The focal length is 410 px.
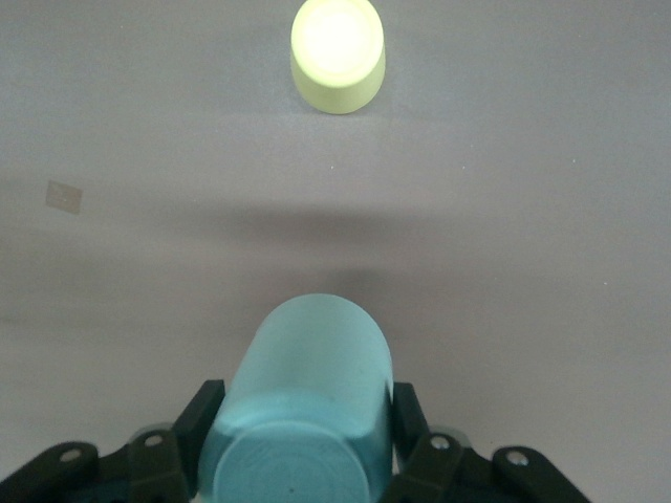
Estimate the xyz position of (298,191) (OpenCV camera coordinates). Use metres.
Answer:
(-0.034, -0.053, 0.350)

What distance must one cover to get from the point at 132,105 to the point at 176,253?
12.9 centimetres

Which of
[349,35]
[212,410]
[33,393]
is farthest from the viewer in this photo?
[33,393]

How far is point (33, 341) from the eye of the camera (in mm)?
386

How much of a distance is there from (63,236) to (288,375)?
0.334 meters

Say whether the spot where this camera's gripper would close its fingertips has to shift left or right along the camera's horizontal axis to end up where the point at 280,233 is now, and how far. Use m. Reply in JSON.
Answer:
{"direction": "left", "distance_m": 0.040}

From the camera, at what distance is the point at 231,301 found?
1.230 ft

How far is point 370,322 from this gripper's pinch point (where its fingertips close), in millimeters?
44

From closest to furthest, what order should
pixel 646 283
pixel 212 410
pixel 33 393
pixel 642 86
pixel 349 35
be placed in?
1. pixel 212 410
2. pixel 349 35
3. pixel 642 86
4. pixel 646 283
5. pixel 33 393

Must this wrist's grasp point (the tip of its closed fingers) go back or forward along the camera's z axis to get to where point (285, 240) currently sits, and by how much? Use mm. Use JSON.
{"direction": "forward", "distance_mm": 197}

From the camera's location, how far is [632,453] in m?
0.413

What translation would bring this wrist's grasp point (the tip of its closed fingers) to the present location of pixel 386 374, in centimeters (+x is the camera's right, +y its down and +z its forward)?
(2.9, -1.3, -0.9)

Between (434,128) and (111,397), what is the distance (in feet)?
1.309

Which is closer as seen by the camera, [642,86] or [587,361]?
[642,86]

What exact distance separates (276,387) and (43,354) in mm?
385

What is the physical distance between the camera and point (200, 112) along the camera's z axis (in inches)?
13.17

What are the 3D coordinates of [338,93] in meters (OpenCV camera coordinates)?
(0.000, -0.107, 0.272)

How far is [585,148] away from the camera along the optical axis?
340 mm

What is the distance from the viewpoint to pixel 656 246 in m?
0.361

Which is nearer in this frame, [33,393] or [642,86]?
[642,86]

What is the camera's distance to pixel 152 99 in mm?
332

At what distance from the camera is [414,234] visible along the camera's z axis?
359 millimetres

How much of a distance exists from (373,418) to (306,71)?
0.212 meters

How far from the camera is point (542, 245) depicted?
361 millimetres

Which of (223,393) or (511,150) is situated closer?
(223,393)

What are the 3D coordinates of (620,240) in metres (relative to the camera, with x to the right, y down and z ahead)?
(0.252, -0.011, 0.359)

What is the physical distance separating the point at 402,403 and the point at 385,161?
0.807 ft
